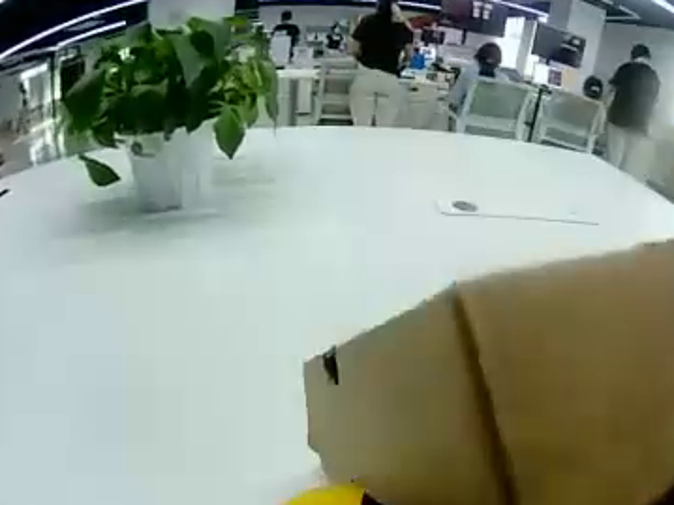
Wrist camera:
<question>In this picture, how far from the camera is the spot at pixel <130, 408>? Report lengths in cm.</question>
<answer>26.5 cm.</answer>
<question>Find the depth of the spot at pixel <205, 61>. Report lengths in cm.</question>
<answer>44.9 cm.</answer>
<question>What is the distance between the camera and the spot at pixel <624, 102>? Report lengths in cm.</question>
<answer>244.7 cm.</answer>
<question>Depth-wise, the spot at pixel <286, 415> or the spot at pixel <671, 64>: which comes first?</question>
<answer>The spot at pixel <286, 415>.</answer>
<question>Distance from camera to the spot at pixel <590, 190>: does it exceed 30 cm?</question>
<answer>Yes.</answer>
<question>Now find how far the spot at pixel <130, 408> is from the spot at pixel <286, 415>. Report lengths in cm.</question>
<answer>13.0 cm.</answer>
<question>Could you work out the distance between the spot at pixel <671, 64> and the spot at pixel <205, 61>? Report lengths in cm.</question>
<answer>528.4 cm.</answer>
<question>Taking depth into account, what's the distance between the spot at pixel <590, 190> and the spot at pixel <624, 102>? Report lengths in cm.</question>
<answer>267.2 cm.</answer>
